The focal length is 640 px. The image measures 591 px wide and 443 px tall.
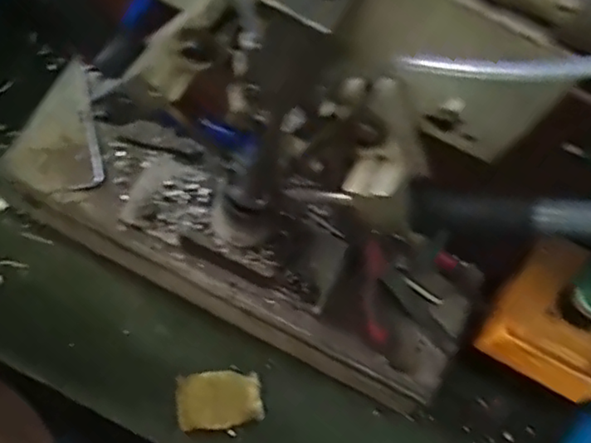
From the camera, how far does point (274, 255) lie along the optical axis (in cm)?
35.2

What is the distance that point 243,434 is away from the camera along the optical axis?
38.9 cm

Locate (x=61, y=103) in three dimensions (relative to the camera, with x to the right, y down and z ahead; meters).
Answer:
(-0.151, -0.076, 0.397)

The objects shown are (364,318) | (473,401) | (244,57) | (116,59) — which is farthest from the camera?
(473,401)

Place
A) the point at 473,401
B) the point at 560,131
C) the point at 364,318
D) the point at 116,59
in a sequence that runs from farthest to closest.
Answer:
the point at 473,401 → the point at 364,318 → the point at 560,131 → the point at 116,59

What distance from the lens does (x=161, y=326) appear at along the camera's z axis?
401 millimetres

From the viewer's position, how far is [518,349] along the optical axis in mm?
382

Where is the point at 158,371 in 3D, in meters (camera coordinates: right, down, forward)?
(-0.087, 0.094, 0.387)

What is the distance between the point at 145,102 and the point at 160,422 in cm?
21.0

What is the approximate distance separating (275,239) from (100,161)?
12.5cm

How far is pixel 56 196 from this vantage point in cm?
37.3

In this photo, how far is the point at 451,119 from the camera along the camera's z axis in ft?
0.794

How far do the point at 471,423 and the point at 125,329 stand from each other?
0.756 ft

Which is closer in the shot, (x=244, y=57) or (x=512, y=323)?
(x=244, y=57)

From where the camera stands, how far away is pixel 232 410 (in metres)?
0.388

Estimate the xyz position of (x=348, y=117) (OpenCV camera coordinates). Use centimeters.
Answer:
(1.8, -3.8, 25.0)

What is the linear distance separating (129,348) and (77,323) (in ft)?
0.127

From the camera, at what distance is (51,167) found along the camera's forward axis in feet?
1.243

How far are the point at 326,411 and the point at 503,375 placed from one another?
0.119 meters

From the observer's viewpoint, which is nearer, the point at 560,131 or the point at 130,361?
the point at 560,131

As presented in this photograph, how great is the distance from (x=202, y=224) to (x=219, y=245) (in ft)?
0.051

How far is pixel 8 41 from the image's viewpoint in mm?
441
